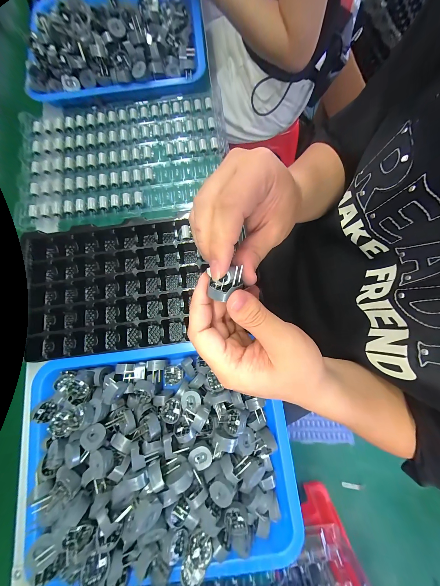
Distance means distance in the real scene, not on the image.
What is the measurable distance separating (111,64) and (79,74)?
62 millimetres

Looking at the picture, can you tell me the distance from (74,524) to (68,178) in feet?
1.547

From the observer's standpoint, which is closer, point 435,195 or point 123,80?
point 435,195

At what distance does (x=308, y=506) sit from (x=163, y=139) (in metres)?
1.284

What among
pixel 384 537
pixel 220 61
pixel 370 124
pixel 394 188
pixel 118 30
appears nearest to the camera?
pixel 394 188

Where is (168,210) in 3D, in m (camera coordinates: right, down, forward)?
(-0.086, -0.136, 0.333)

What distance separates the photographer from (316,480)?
873mm

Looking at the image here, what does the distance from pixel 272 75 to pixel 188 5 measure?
226mm

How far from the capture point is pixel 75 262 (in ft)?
1.027

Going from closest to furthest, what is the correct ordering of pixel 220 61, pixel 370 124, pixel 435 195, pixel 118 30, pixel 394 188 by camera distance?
pixel 435 195 < pixel 394 188 < pixel 370 124 < pixel 118 30 < pixel 220 61

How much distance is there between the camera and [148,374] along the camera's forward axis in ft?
0.910

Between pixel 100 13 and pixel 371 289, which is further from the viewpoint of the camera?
pixel 100 13

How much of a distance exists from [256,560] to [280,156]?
107.8 cm

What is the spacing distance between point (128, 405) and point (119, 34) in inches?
23.19

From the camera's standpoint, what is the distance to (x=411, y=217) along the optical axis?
0.196 meters

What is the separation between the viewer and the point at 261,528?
0.247 meters

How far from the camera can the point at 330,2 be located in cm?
38.5

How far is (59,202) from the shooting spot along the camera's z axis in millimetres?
340

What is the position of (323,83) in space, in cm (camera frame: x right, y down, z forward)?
(30.2, -61.6, 59.2)

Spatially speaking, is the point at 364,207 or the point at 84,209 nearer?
the point at 364,207

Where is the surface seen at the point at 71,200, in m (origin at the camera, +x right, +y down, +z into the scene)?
(-0.250, -0.157, 0.341)

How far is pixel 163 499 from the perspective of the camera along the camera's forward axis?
22.4cm

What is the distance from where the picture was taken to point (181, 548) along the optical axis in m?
0.227
